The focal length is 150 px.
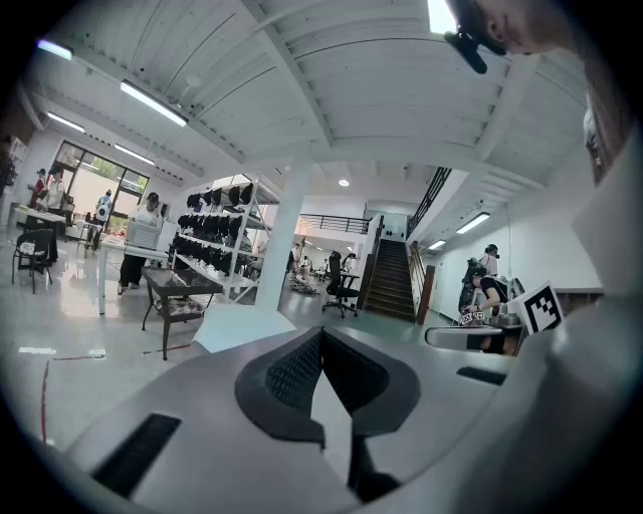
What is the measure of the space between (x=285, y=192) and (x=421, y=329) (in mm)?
3378

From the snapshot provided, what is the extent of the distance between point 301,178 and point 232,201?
1001 mm

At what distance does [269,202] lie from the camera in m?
2.280

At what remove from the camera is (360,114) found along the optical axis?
1441mm

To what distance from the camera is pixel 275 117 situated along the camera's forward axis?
5.483 feet

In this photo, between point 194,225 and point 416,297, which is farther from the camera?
point 416,297

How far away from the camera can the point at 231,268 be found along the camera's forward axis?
1548 mm

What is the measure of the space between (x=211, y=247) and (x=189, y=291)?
3.098 feet

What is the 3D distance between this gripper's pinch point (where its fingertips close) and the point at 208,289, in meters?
1.493

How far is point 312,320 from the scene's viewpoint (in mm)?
2224

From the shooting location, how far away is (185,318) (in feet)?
3.372

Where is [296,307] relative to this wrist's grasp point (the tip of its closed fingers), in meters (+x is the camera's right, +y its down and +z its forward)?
(-0.452, 0.959, 2.571)

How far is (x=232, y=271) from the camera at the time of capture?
1559mm

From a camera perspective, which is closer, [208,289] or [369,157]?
[208,289]

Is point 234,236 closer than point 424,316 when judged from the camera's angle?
Yes

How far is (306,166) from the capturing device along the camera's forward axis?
2.063 m

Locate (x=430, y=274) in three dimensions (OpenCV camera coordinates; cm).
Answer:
(236.9, 47.0, 285.0)

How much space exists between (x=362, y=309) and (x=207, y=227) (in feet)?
11.010

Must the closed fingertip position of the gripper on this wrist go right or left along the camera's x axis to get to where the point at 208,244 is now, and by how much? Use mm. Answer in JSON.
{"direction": "left", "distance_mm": 1525}

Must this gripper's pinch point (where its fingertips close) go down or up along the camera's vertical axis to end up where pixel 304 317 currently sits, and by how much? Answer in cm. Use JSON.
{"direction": "down", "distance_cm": 97.2}

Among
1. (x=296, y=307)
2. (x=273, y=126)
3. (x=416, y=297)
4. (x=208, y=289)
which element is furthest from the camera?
(x=416, y=297)

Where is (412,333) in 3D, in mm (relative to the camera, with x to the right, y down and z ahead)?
(1577, 1400, 2202)

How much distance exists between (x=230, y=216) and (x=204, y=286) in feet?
3.005

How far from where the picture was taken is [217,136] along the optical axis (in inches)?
79.43

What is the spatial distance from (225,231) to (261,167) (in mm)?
1686

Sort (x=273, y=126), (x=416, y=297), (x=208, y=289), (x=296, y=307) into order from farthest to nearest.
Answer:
(x=416, y=297) → (x=296, y=307) → (x=273, y=126) → (x=208, y=289)

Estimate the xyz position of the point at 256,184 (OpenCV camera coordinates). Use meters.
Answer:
(-0.761, -0.816, 1.629)
